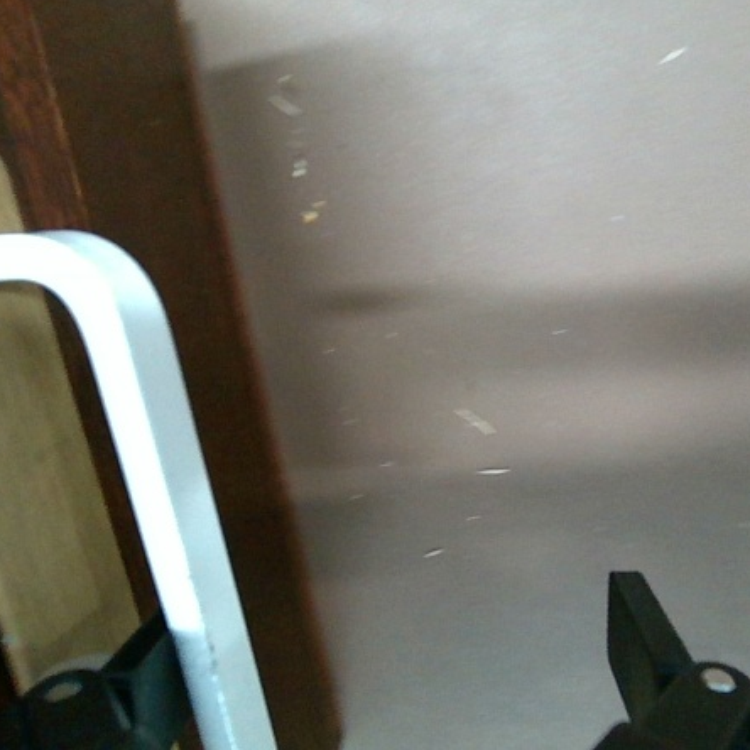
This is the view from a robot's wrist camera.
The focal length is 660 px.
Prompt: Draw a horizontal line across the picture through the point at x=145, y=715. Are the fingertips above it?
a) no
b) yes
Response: b)

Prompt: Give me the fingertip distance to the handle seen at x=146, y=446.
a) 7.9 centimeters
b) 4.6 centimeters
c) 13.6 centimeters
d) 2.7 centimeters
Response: a)

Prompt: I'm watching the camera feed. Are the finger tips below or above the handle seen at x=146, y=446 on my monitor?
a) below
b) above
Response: a)

